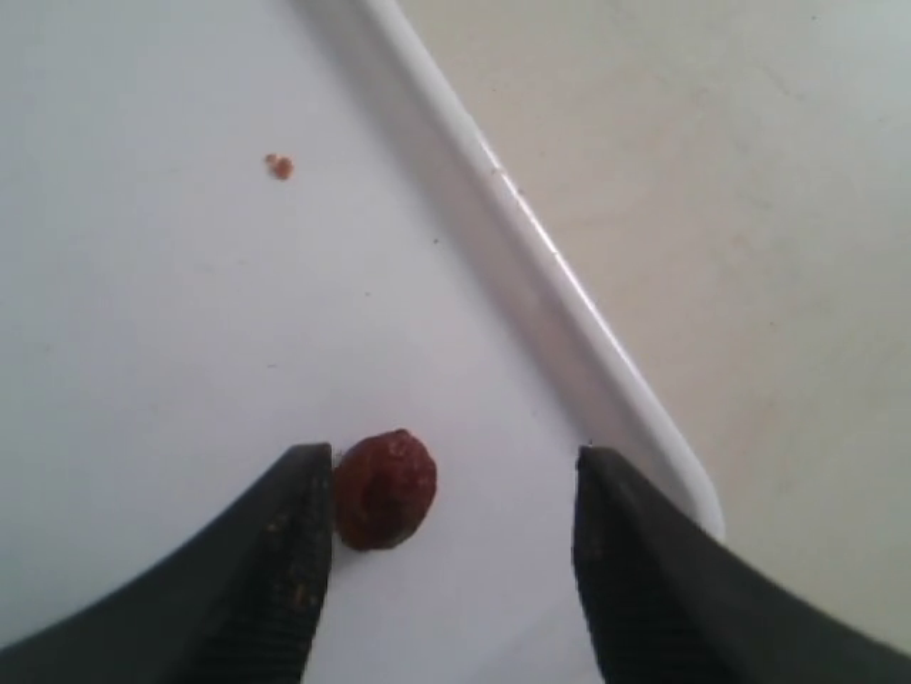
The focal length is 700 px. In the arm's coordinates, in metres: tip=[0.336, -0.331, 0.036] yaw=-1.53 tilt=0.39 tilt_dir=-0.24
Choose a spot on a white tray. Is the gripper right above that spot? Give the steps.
White tray: at (130, 315)
Spot straight below the gripper: (437, 444)
Gap right in the image ≈ -0.071 m
Gap up in the image ≈ 0.031 m
Image right, in the arm's axes = (cos(yaw), sin(yaw)) = (cos(-1.53), sin(-1.53)) = (0.041, -0.999)
Image up, in the arm's axes = (-sin(yaw), cos(yaw)) = (0.999, 0.041)
Move = gap right * image right + gap up * image up = -0.071 * (0.041, -0.999) + 0.031 * (0.999, 0.041) = (0.028, 0.072) m
Target = tip + move = (0.336, -0.331) + (0.028, 0.072) = (0.364, -0.259) m
Length of the move = sqrt(0.028^2 + 0.072^2) = 0.077 m
Lined up (within 0.02 m)? 0.077 >= 0.02, so no
